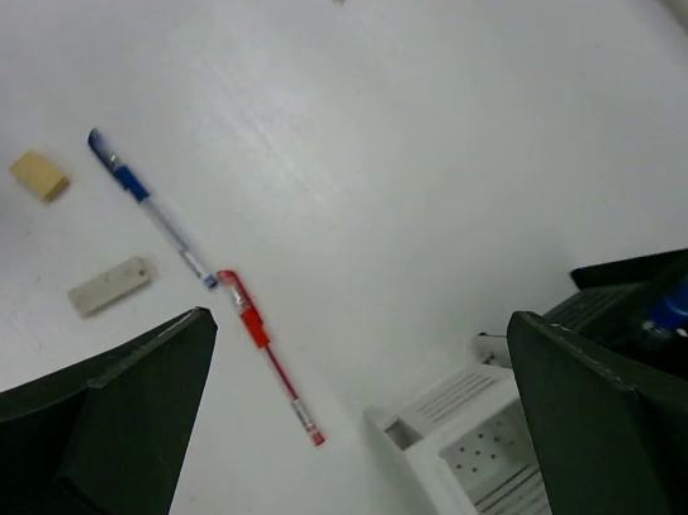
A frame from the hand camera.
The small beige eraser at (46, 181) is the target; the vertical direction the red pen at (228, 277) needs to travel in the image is up.
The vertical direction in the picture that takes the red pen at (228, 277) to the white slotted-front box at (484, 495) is down.
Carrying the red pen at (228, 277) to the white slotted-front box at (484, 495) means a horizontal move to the right in the frame.
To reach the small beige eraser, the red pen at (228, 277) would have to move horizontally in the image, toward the left.
